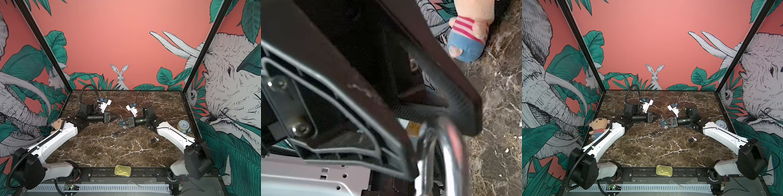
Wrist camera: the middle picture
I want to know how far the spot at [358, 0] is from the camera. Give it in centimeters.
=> 13.3 cm
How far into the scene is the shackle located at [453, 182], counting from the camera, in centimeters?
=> 6.4 cm
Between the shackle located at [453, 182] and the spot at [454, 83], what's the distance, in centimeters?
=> 3.6 cm
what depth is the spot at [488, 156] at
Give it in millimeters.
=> 410 mm
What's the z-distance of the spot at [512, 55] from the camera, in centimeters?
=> 43.2 cm
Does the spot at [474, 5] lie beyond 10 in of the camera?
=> Yes
